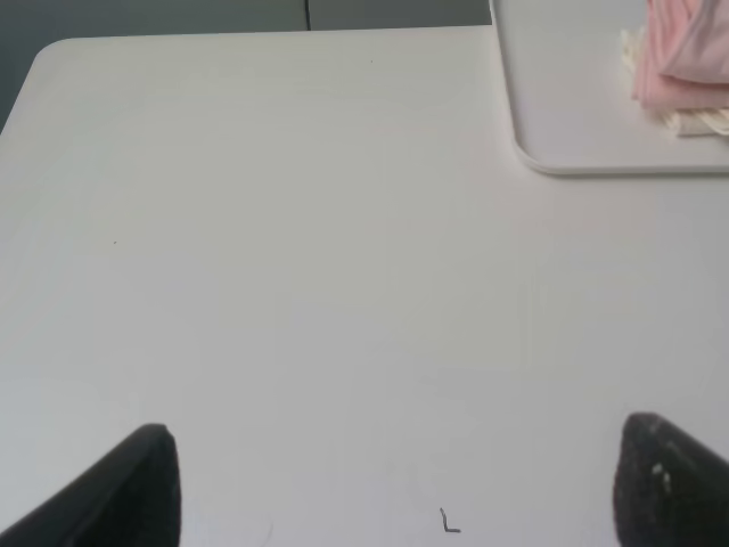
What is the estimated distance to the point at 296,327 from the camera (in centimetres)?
43.3

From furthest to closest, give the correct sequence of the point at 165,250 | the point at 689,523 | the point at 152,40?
the point at 152,40
the point at 165,250
the point at 689,523

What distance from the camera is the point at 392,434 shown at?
0.388 meters

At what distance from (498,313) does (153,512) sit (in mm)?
363

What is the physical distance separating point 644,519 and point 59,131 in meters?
0.547

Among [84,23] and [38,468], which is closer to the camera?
[38,468]

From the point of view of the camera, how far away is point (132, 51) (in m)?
0.613

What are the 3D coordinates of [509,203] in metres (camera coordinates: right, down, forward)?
(0.106, -0.048, 0.501)

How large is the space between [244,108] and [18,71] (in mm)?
285

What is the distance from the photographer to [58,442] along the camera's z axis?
38.5 cm

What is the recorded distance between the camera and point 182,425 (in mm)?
391

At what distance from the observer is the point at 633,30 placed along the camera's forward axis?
2.081ft

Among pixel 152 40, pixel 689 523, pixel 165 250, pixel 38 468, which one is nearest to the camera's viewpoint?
pixel 689 523

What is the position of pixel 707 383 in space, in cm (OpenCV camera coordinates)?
(20.2, 6.7, 41.0)

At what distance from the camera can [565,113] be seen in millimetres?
564

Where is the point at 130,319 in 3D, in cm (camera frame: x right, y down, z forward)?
(-14.6, 3.1, 43.7)

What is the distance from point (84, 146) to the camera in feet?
1.763

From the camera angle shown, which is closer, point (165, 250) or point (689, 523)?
point (689, 523)

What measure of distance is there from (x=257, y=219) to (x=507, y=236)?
0.575ft

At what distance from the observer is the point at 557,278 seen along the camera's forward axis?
459 mm

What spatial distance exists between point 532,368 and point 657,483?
1.076 feet

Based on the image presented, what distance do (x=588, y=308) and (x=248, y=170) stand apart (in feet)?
0.859

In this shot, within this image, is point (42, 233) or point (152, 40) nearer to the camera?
point (42, 233)
